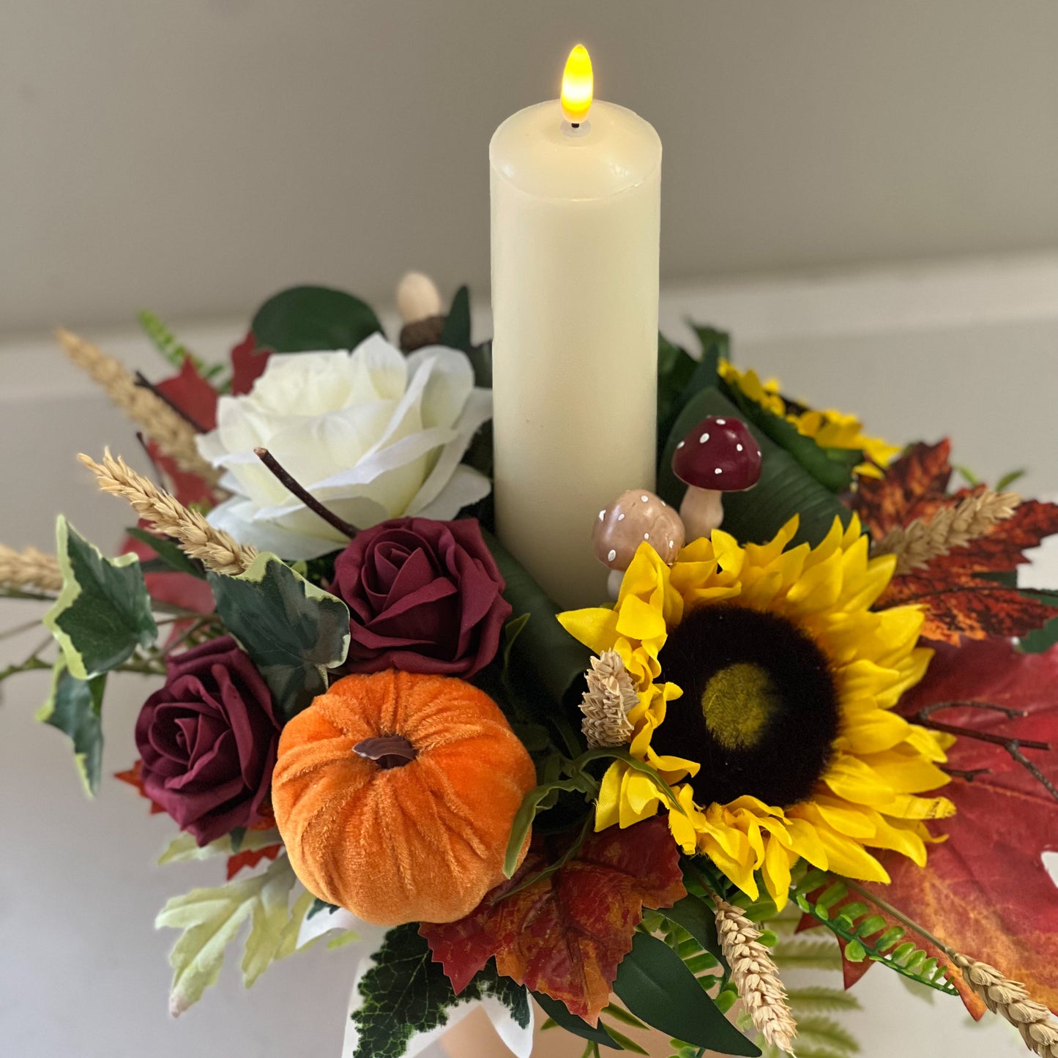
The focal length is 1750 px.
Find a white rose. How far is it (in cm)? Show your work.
Position in the image: (348, 442)
Edges: (221, 480), (490, 402)
Size in pixels = √((490 - 221)² + (480 - 402)²) = 280 px
Actual size ≈ 9.2 cm
Depth = focal length × actual size / size in pixels = 1750 × 9.2 / 280 = 57.5 cm
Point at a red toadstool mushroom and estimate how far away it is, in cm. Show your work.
Position in the image: (714, 470)
Edges: (689, 539), (732, 419)
Size in pixels = √((732 - 689)² + (539 - 419)²) = 127 px
Actual size ≈ 3.8 cm
Depth = focal length × actual size / size in pixels = 1750 × 3.8 / 127 = 52.4 cm
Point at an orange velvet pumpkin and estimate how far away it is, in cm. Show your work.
Position in the image: (399, 796)
Edges: (351, 910), (452, 679)
Size in pixels = √((452 - 351)² + (910 - 679)²) = 252 px
Actual size ≈ 7.0 cm
Depth = focal length × actual size / size in pixels = 1750 × 7.0 / 252 = 48.6 cm
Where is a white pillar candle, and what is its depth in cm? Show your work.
Position in the image: (573, 328)
Edges: (561, 603), (582, 49)
Size in pixels = √((582 - 561)² + (603 - 49)²) = 554 px
Actual size ≈ 16.5 cm
Depth = focal length × actual size / size in pixels = 1750 × 16.5 / 554 = 52.1 cm
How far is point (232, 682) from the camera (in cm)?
53.4
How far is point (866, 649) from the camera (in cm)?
54.1
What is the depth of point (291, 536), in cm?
57.0
